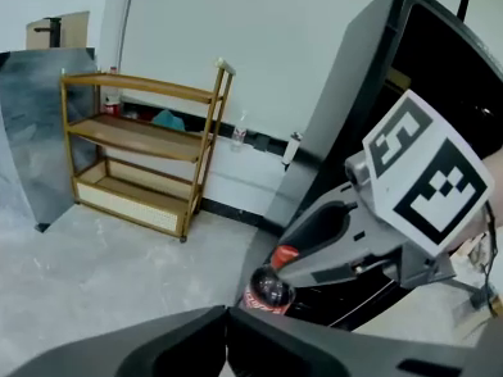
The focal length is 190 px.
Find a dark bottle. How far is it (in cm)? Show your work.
Position in the image: (267, 293)
Opposite edges: (249, 282), (291, 302)
Apparent span = √((291 - 249)² + (302 - 282)²) = 47 px
Actual span ≈ 5.0 cm
Depth = focal length · actual span / apparent span = 190 · 5.0 / 47 = 20.2 cm
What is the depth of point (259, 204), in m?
1.12
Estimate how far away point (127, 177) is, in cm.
115.7
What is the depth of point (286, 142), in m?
1.08
